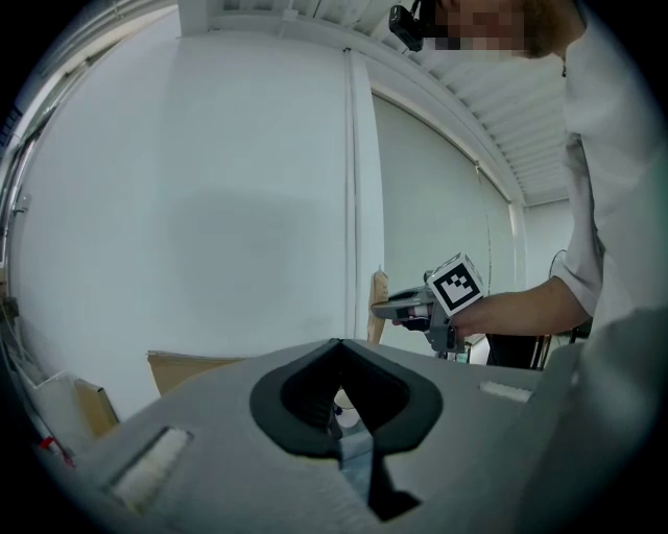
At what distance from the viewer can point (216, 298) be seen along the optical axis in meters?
0.337

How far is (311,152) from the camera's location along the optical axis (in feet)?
1.480

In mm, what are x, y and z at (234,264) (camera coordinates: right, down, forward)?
(-258, 0, 359)

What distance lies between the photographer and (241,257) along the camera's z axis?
0.367 metres

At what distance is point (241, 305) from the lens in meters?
0.361

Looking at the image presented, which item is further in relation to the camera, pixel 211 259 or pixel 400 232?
pixel 400 232

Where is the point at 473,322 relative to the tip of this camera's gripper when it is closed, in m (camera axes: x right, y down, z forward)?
(0.219, 0.044, 0.093)

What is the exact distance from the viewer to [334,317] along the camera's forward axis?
457mm

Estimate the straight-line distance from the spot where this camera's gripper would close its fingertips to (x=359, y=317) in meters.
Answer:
0.380

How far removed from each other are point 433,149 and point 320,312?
1.493 m

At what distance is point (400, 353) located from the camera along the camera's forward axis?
0.084 metres

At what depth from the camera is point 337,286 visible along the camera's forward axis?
1.527ft

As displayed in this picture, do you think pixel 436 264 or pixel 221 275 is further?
pixel 436 264

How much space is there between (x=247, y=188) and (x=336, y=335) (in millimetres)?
500

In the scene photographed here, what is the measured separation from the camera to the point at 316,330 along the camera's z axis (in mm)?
434

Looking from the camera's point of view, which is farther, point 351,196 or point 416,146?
point 416,146

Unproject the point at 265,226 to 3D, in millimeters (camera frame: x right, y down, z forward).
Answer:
(-188, -100, 393)

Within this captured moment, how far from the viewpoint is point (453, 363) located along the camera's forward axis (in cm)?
6.2

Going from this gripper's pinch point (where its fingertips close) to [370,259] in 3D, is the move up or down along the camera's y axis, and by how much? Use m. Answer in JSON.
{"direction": "up", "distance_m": 0.069}

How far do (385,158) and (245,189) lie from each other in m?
0.794

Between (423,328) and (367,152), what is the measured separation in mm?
587

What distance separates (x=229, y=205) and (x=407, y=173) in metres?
0.968

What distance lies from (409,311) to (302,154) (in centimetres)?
52.7

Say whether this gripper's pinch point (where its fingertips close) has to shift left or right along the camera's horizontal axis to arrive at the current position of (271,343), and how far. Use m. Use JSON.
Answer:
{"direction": "left", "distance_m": 0.182}

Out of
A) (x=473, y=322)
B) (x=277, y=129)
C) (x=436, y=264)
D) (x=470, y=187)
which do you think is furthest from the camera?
(x=470, y=187)

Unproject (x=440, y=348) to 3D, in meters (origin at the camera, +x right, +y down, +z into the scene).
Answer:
(0.186, 0.151, 0.229)

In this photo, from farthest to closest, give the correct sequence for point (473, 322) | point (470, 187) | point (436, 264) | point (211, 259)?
point (470, 187) > point (436, 264) > point (211, 259) > point (473, 322)
